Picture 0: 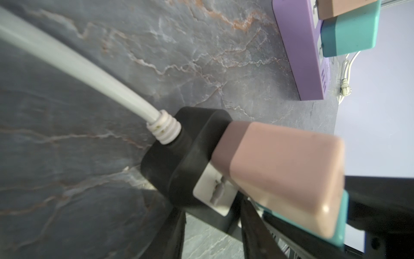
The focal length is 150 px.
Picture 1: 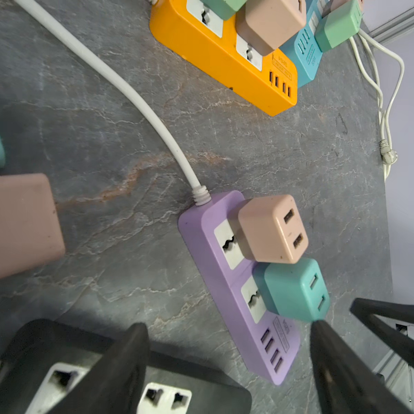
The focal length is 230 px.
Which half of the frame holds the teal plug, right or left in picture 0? right
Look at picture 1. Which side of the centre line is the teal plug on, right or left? right
